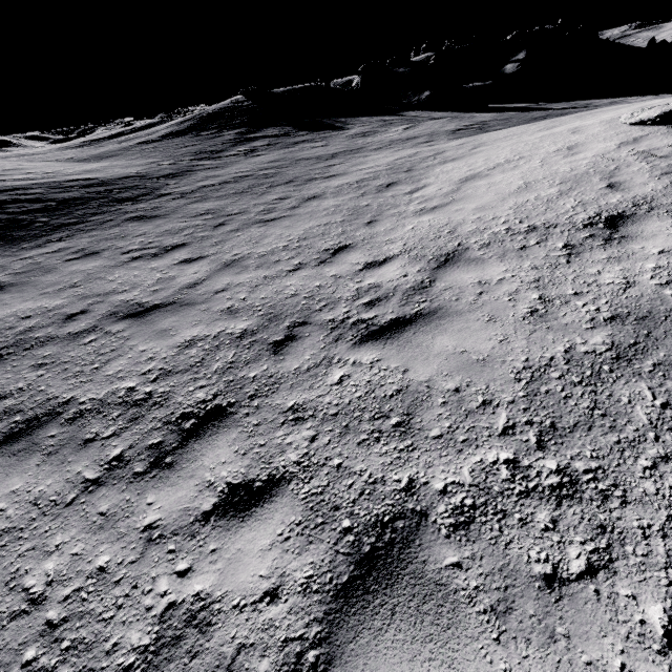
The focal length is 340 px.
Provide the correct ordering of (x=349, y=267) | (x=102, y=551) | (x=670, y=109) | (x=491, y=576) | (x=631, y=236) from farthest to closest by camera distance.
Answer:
(x=670, y=109), (x=349, y=267), (x=631, y=236), (x=102, y=551), (x=491, y=576)

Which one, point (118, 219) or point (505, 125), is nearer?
point (118, 219)

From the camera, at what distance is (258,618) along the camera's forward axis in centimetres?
205

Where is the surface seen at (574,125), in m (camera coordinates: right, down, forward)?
(6.54, -5.77, 9.20)

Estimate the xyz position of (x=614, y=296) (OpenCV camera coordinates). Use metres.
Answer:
(2.86, -0.40, 3.45)

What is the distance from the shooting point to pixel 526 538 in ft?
6.85

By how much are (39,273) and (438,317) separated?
8.60 metres

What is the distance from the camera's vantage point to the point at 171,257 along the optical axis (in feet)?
24.2

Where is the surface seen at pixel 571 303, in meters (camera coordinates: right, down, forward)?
(2.48, -0.34, 3.54)

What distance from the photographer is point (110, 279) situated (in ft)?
22.3

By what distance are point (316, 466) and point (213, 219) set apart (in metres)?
8.31

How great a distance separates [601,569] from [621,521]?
349 mm

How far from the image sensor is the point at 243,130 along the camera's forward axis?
22.2 m

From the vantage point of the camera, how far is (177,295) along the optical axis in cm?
592

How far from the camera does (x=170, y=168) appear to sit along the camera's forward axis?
15.6 meters

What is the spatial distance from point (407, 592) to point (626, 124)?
10.4 meters

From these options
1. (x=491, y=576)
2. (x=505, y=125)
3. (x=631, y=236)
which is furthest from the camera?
(x=505, y=125)

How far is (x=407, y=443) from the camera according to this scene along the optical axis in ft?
9.23

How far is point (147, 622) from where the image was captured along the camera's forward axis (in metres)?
2.16

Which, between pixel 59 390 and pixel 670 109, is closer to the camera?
pixel 59 390

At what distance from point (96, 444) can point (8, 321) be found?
428 centimetres

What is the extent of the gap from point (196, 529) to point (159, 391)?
75.0 inches
